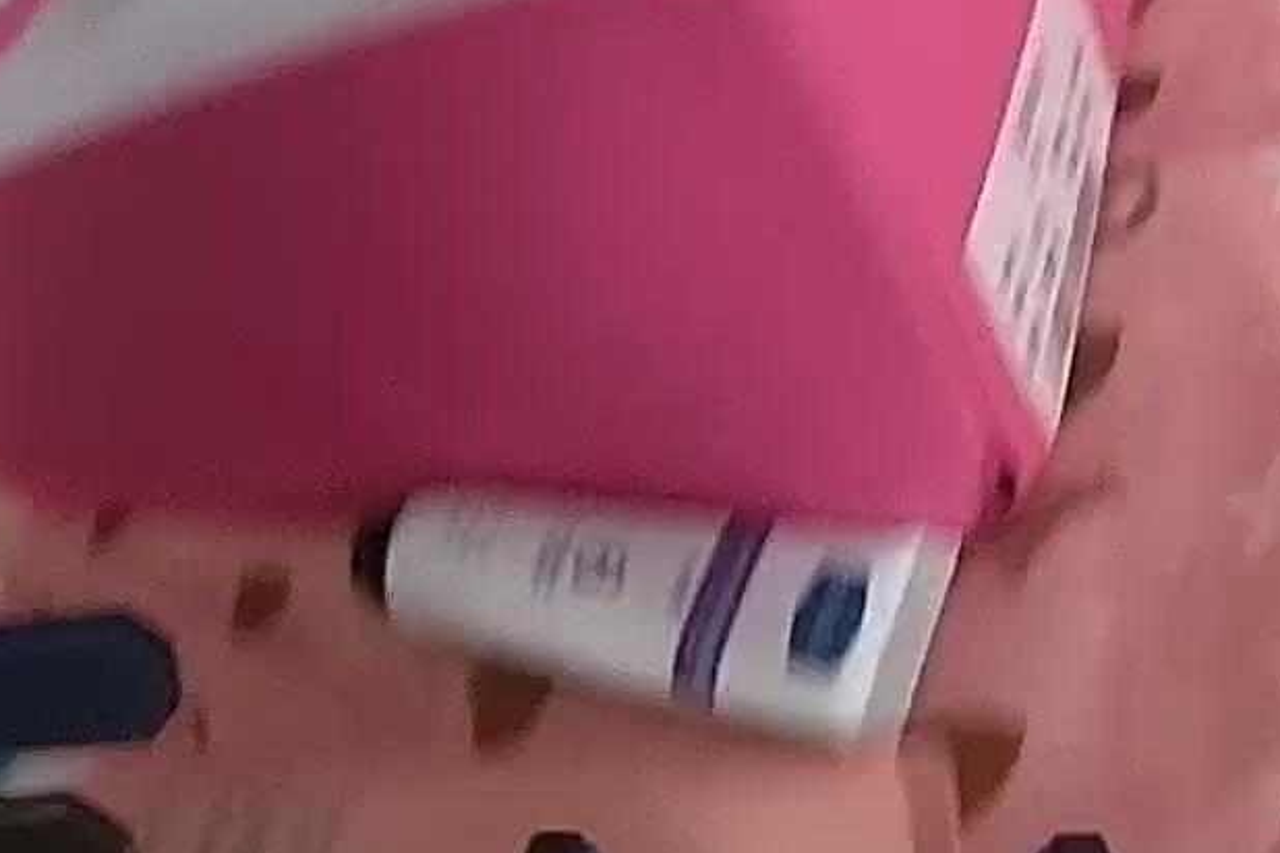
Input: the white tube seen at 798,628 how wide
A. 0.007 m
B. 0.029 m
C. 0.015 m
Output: B. 0.029 m
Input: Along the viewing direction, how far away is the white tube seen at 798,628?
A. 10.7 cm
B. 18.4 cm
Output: B. 18.4 cm
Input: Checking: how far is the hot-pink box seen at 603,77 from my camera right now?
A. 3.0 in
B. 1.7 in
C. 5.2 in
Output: C. 5.2 in
